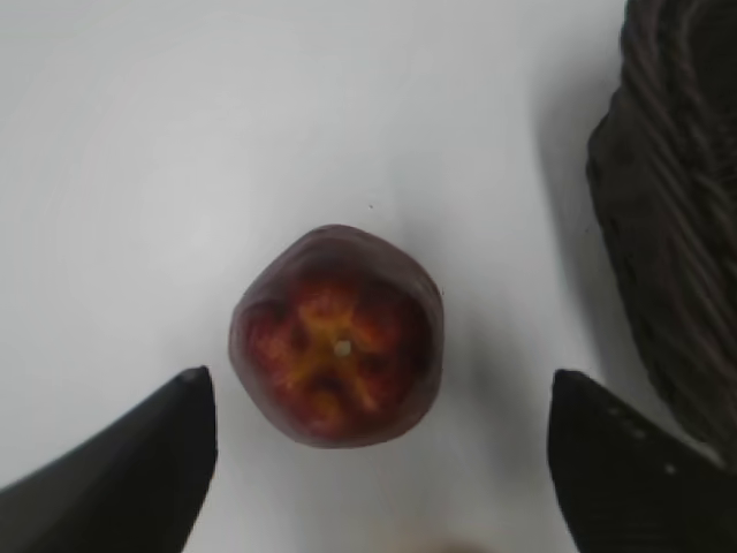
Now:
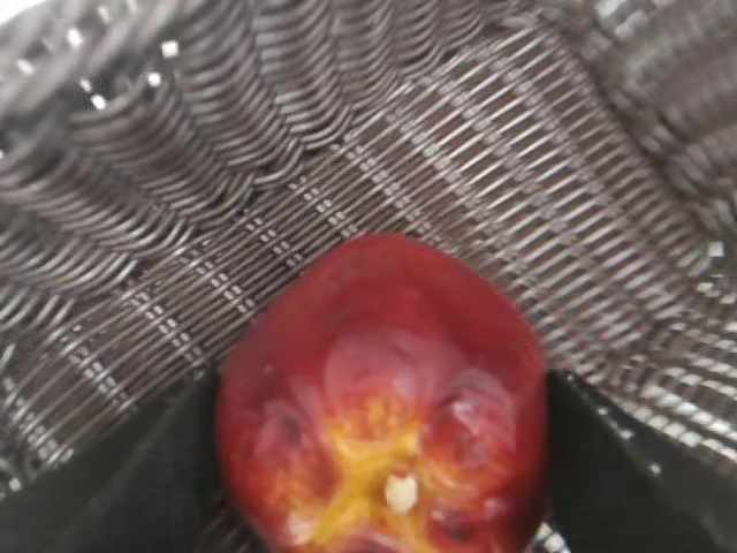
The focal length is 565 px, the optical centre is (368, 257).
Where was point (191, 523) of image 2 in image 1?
on the gripper
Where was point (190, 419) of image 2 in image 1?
on the gripper
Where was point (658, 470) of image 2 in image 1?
on the gripper
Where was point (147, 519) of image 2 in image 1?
on the gripper
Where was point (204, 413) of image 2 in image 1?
on the gripper
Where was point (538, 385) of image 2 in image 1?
on the gripper
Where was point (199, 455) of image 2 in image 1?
on the gripper
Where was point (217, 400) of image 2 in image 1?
on the gripper
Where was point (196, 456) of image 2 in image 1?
on the gripper
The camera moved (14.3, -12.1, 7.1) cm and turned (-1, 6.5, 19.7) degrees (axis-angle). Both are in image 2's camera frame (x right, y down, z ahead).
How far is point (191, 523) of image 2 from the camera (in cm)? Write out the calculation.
In image 1: it moves with the camera, so can't triangulate
Depth by eye ≈ 10.4 cm
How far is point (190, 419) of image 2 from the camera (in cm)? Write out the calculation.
In image 1: it moves with the camera, so can't triangulate
Depth by eye ≈ 10.2 cm
